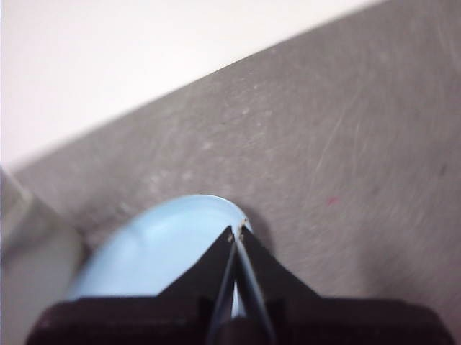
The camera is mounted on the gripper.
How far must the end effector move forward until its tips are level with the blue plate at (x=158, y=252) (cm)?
17.4 cm more.

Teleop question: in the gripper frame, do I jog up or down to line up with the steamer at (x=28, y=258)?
You'd move down.

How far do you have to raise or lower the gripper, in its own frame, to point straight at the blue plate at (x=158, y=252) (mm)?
Shift 132 mm down.

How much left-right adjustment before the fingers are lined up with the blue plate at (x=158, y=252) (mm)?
Maybe 82 mm to the left.

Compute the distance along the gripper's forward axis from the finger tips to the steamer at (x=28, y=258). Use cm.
Close to 13.2 cm.

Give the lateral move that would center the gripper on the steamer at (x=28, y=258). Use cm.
Around 18.8 cm to the left.

